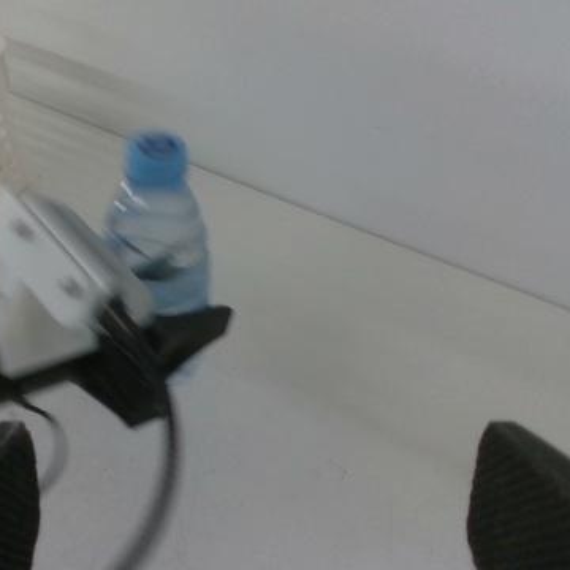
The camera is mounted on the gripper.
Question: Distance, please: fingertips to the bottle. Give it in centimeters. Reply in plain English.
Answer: That's about 24.6 cm.

